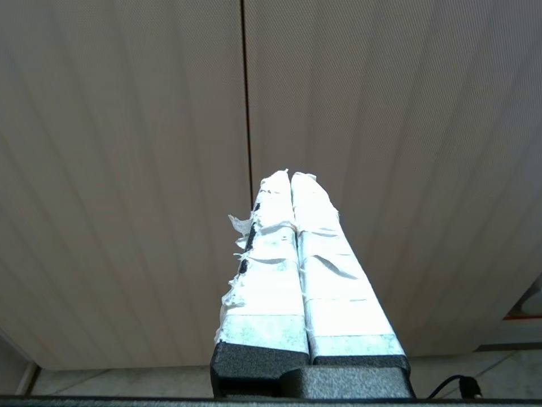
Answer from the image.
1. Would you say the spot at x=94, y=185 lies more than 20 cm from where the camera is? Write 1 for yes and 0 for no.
1
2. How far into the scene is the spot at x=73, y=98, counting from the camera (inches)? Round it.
Estimated at 12 in.
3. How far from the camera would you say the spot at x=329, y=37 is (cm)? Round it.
It's 29 cm away.
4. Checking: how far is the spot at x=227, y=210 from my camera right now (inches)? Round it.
It's about 16 in away.
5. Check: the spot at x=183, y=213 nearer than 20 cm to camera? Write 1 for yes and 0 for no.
0
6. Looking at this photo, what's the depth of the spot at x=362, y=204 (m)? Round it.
Around 0.42 m.
